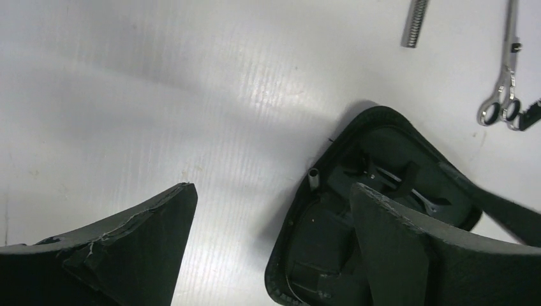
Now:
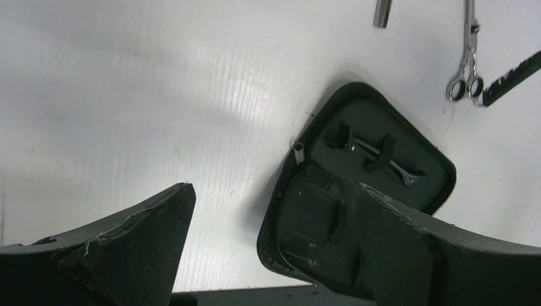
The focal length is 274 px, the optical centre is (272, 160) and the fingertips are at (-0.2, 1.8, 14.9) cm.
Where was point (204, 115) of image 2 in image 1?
[215, 138]
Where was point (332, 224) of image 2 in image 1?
[345, 253]
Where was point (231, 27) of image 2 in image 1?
[247, 47]
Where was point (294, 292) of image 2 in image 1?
out of view
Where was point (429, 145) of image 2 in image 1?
[455, 172]
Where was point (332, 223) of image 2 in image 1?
[346, 252]
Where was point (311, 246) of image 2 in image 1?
[322, 276]
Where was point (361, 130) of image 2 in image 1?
[382, 157]
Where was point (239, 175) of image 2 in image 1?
[249, 200]
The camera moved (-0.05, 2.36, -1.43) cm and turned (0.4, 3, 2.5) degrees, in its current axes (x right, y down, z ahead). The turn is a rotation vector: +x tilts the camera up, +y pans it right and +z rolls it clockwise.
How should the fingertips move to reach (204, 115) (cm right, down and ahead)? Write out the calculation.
Same point in image 1: (215, 138)
Lens distortion: small
With the camera's turn undone = (215, 138) rotated by (-0.4, -3, -2.5) degrees = (199, 143)
Disparity in y = 143 - 115 = 28 px
Pixels from centre = 143 - 160 = -17 px
Depth = (focal length × move down - pixels from centre × move ahead) / disparity = (274 × 2.36 - (-17) × (-1.43)) / 28 = (646.64 - 24.31) / 28 = 622.33 / 28 = 22.2 cm
Right of the camera = (x - centre x) × depth / focal length = (204 - 272) × 22.2 / 274 = -5.5 cm
Down from the camera = (y - centre y) × depth / focal length = (115 - 160) × 22.2 / 274 = -3.6 cm
Offset = (right, down, depth) - fingertips = (-5.5, -3.6, 22.2) - (-0.2, 1.8, 14.9) = (-5.3, -5.4, 7.3) cm
Between the fingers? no
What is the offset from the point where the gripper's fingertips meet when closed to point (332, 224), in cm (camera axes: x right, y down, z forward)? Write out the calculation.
Same point in image 1: (345, 253)
Lens distortion: small
With the camera's turn undone = (345, 253) rotated by (-0.4, -3, -2.5) degrees = (334, 251)
Disparity in y = 251 - 224 = 27 px
Pixels from centre = 251 - 160 = 91 px
Depth = (focal length × move down - pixels from centre × move ahead) / disparity = (274 × 2.36 - 91 × (-1.43)) / 27 = (646.64 - (-130.13)) / 27 = 776.77 / 27 = 28.8 cm
Right of the camera = (x - centre x) × depth / focal length = (332 - 272) × 28.8 / 274 = 6.3 cm
Down from the camera = (y - centre y) × depth / focal length = (224 - 160) × 28.8 / 274 = 6.7 cm
Offset = (right, down, depth) - fingertips = (6.3, 6.7, 28.8) - (-0.2, 1.8, 14.9) = (6.5, 4.9, 13.9) cm
Between the fingers? no
